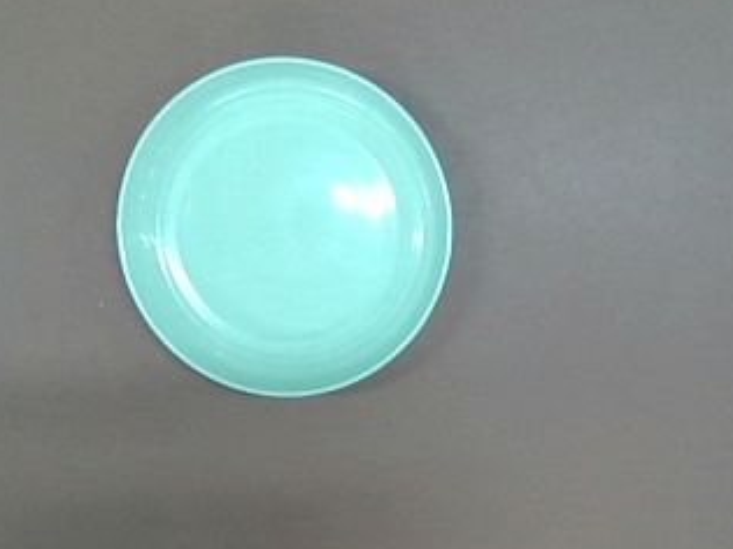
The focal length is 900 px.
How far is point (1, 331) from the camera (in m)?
0.566
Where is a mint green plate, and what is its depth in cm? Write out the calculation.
Pixel: (285, 217)
Edge pixels: (283, 59), (283, 396)
Size in the image = 396 - 59 = 337 px
Real size ~ 19.8 cm
Distance from the camera = focal length * real size / size in the image = 900 * 19.8 / 337 = 52.9 cm
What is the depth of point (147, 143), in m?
0.525
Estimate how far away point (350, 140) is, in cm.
54.1
